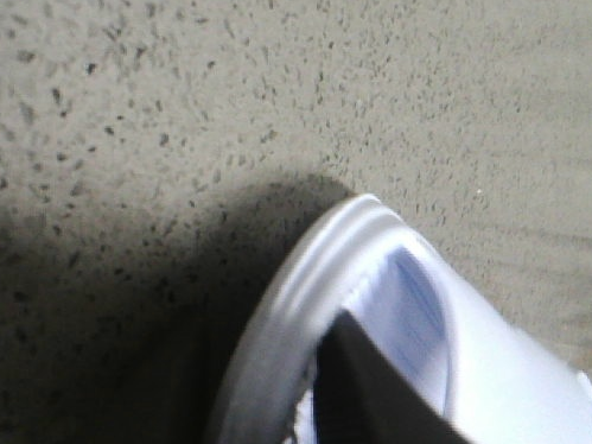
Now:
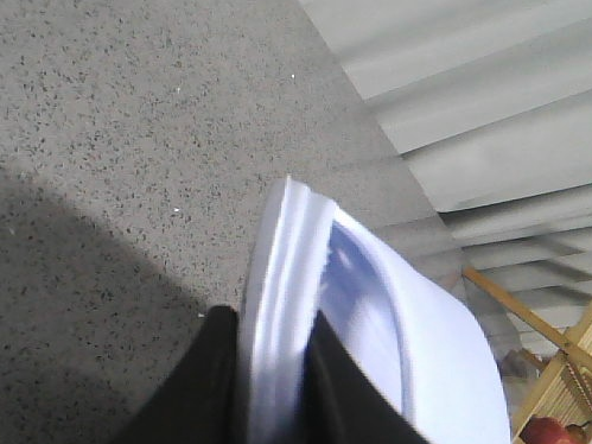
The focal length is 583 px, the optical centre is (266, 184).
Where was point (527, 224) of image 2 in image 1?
out of view
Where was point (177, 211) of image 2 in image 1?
[481, 193]
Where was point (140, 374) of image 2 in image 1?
hidden
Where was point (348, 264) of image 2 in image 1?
moved
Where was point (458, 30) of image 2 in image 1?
out of view
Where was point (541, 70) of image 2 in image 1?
out of view
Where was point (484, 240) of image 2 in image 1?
out of view
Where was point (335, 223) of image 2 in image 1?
moved
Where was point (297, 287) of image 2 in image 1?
moved
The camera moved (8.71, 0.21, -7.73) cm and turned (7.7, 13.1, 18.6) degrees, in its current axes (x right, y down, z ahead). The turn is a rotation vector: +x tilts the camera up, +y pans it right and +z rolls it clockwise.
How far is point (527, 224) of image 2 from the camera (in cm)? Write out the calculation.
Same point in image 1: out of view, so can't triangulate
Estimated depth ≈ 96.3 cm
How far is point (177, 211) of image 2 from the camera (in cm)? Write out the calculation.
Same point in image 1: (481, 193)
Lens distortion: small
Corrected for the turn = (481, 193) rotated by (-7.7, -13.1, -18.6) degrees = (346, 223)
Shift in x = 346 - 177 = 169 px
Pixels from centre = 346 - 266 = 80 px
Depth = (focal length · move right - pixels from centre · move ahead) / shift = (583 · 8.71 - 80 · (-7.73)) / 169 = (5077.93 - (-618.4)) / 169 = 5696.33 / 169 = 33.7 cm
